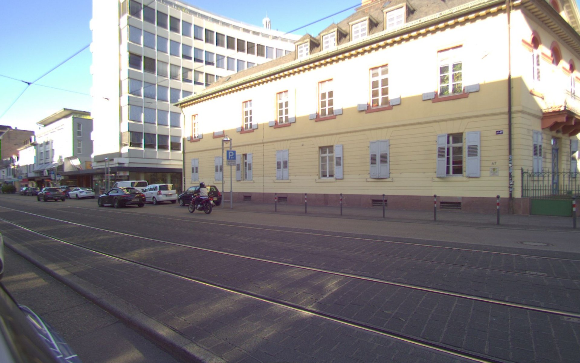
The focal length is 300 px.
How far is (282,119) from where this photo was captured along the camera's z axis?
24358 millimetres

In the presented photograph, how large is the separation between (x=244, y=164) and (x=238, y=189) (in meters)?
2.00

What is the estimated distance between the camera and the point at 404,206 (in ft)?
51.5

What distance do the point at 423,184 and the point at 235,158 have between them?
10.9 meters

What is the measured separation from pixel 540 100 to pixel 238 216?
15135 millimetres

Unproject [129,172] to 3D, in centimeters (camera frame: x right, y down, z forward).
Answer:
(-1859, -96, 3596)

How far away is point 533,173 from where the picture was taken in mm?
12699

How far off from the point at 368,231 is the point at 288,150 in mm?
12062

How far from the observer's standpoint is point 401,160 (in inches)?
622

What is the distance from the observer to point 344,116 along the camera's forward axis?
17.9 m

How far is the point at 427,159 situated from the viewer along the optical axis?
1499 centimetres

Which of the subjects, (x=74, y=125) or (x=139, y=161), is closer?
(x=139, y=161)

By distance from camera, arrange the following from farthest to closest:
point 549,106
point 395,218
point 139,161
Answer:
point 139,161 > point 549,106 > point 395,218

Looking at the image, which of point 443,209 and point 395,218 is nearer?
point 395,218

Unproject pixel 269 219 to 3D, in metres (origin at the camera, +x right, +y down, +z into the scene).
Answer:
(-0.72, 1.68, 13.54)

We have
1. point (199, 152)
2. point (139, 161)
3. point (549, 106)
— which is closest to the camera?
point (549, 106)

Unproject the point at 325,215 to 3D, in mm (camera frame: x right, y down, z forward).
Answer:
(1896, 1620, 14443)

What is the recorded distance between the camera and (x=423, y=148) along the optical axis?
1513 centimetres

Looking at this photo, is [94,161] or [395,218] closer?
[395,218]

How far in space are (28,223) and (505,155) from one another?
20.1 m

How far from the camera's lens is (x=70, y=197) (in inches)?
1479

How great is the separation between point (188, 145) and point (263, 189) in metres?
10.6

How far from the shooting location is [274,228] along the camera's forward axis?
9738 mm
